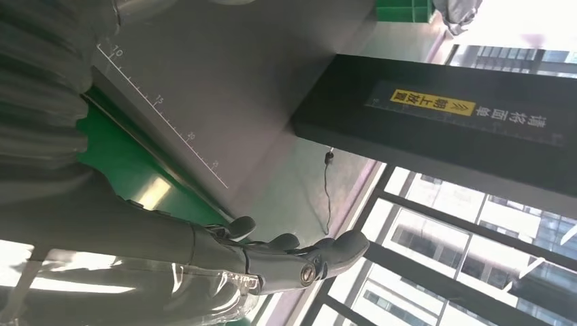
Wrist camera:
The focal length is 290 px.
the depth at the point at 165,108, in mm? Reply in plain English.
Estimated at 264 mm.

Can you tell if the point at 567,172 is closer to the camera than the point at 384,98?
yes

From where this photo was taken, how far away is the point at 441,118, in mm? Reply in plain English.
That's 333 mm.

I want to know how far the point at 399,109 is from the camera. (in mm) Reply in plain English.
About 360 mm.

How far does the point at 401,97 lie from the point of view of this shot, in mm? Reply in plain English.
370 mm from the camera.

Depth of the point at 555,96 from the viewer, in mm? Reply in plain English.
Maybe 298 mm.

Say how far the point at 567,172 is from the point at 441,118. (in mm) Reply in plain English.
About 120 mm.

